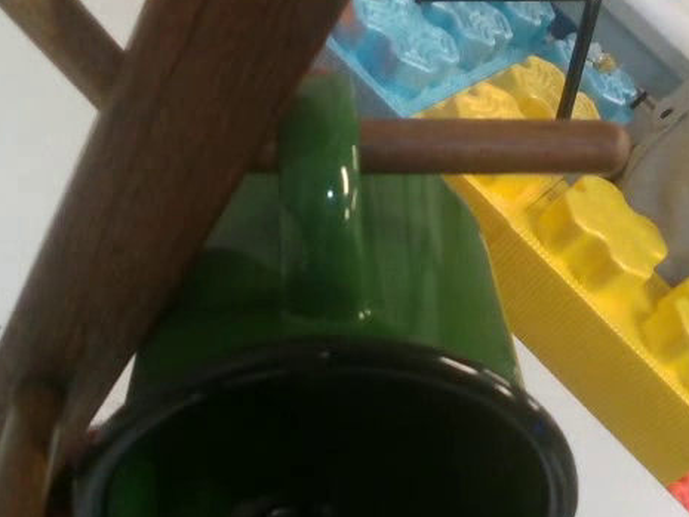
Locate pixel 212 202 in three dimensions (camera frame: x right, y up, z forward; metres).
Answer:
(-0.021, 0.009, 0.146)

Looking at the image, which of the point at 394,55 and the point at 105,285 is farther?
the point at 394,55

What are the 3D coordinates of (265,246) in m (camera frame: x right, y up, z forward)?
(-0.015, 0.002, 0.168)

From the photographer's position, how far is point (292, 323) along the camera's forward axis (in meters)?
0.142

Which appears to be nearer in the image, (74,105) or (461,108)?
(74,105)

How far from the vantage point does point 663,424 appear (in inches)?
33.99

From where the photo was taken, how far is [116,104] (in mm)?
137

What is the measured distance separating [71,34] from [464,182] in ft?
2.478

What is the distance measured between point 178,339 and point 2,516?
4.0cm

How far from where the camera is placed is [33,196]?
1.546ft

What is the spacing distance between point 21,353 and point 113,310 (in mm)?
25

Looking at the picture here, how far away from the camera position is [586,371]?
0.886 m

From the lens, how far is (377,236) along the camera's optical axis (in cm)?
16.4

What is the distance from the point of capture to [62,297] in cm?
16.4

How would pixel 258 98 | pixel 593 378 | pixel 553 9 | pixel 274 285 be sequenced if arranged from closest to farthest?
pixel 258 98 → pixel 274 285 → pixel 593 378 → pixel 553 9

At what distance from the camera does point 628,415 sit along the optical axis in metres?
0.880

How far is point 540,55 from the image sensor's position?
1.119 metres

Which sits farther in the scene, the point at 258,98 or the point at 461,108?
the point at 461,108

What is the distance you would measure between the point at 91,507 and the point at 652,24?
121.5 cm

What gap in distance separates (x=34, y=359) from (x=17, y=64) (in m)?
0.393

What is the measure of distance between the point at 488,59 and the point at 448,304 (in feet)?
3.048

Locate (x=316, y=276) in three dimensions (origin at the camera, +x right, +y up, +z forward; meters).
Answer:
(-0.004, -0.003, 0.140)

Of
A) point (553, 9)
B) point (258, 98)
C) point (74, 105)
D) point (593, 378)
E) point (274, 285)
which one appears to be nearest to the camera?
point (258, 98)
